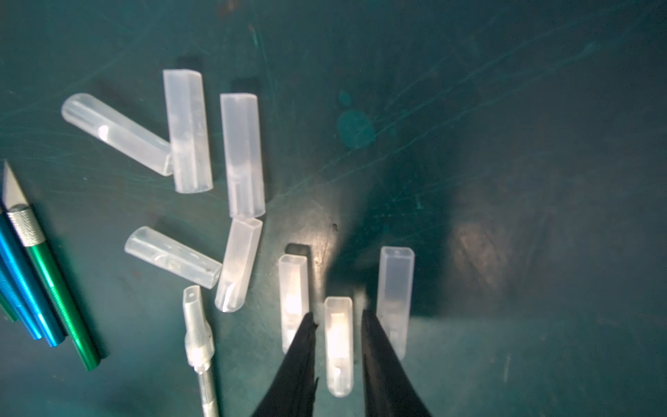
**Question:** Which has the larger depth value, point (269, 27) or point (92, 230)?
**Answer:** I think point (92, 230).

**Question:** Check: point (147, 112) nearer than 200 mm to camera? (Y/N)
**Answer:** Y

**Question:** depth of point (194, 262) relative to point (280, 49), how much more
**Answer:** Something like 34 mm.

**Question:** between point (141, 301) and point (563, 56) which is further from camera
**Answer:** Point (141, 301) is farther.

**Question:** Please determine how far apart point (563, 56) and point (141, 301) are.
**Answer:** About 206 mm.

